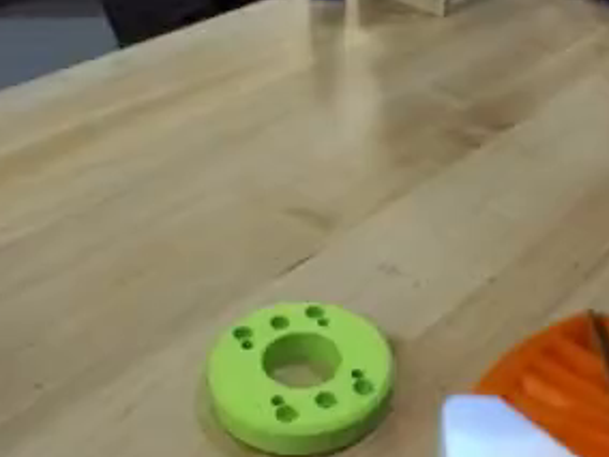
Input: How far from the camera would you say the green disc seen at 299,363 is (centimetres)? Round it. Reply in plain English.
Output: Measured from the camera, the green disc seen at 299,363 is 40 centimetres away.
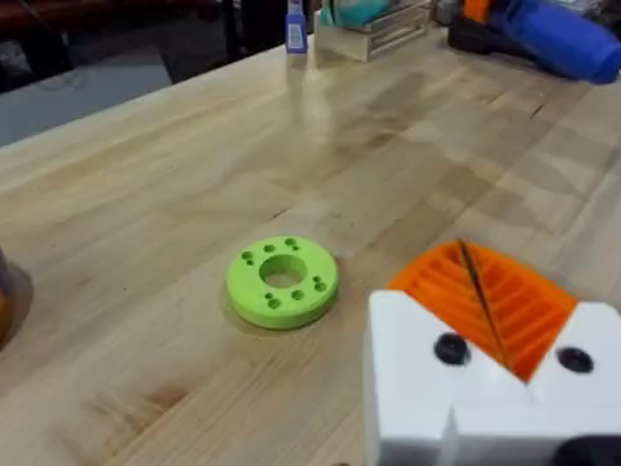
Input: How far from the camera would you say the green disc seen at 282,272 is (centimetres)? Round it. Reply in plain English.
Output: Measured from the camera, the green disc seen at 282,272 is 40 centimetres away.
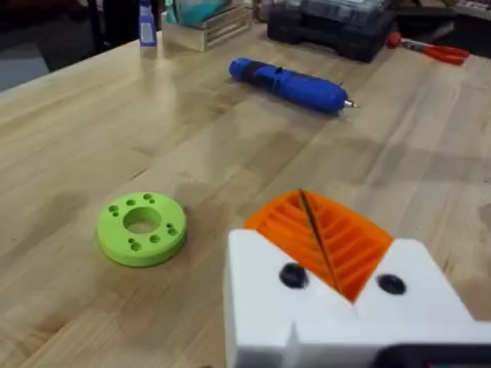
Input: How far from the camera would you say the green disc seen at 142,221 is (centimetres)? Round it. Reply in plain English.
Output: Measured from the camera, the green disc seen at 142,221 is 40 centimetres away.
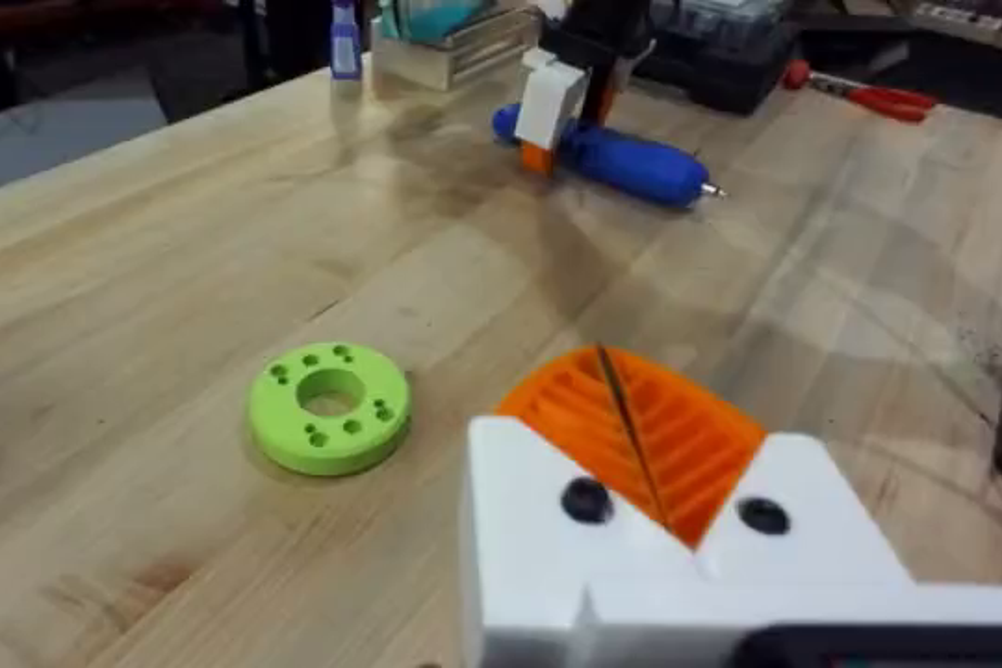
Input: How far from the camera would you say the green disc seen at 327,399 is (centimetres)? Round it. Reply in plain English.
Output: Measured from the camera, the green disc seen at 327,399 is 40 centimetres away.
